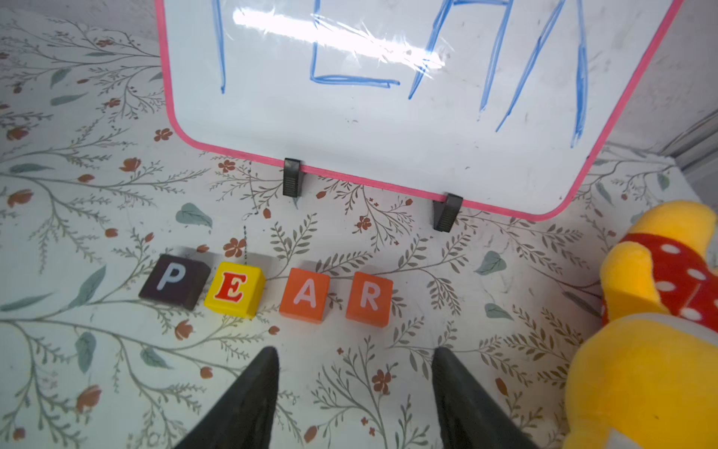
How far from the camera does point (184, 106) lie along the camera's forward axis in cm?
20.0

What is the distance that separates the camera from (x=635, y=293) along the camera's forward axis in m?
0.16

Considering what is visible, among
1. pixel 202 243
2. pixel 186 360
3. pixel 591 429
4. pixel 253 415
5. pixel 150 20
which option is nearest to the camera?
pixel 253 415

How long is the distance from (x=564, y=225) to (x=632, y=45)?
144 mm

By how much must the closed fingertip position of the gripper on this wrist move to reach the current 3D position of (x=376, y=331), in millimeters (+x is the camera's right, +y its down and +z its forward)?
(15, 25, 91)

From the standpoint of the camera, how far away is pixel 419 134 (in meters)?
0.20

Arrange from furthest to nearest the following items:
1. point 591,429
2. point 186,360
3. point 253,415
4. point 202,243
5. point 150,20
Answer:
point 150,20, point 202,243, point 186,360, point 591,429, point 253,415

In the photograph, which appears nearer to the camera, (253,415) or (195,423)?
(253,415)

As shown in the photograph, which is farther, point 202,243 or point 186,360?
point 202,243

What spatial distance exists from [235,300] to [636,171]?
463 mm

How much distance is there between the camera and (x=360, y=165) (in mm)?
216

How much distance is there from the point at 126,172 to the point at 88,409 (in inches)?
6.68

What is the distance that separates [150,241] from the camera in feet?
0.65

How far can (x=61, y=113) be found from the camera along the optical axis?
0.25 m

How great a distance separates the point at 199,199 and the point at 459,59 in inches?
9.18

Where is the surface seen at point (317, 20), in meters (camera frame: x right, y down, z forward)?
(-0.027, -0.130, 0.175)

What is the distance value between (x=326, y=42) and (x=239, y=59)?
6.5 cm

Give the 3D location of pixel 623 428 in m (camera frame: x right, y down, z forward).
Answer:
(0.129, 0.093, 0.121)

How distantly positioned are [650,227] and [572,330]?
0.302 ft

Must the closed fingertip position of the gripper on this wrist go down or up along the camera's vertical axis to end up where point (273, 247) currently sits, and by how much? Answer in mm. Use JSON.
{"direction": "up", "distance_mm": 31}

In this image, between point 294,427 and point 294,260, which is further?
point 294,260

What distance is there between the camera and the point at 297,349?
17.4cm

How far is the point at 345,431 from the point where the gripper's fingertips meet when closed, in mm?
93

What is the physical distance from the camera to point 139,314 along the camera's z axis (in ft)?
0.56

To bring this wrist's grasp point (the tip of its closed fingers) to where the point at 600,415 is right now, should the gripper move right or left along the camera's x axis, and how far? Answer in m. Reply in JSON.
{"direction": "right", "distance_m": 0.125}

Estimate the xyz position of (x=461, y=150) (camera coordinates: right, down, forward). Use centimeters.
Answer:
(8.7, -5.4, 20.7)

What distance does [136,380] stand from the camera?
0.15 m
